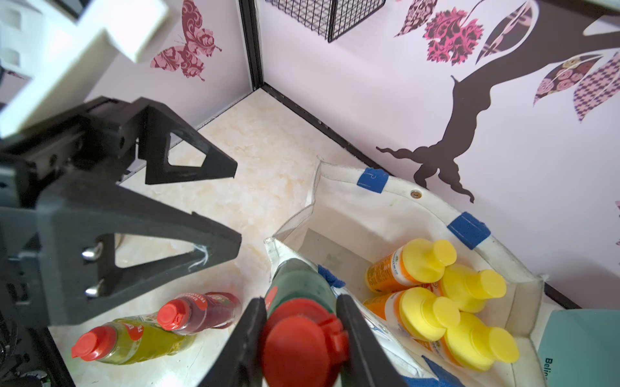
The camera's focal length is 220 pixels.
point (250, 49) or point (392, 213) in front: Point (392, 213)
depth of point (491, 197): 19 in
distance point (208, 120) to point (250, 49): 9 in
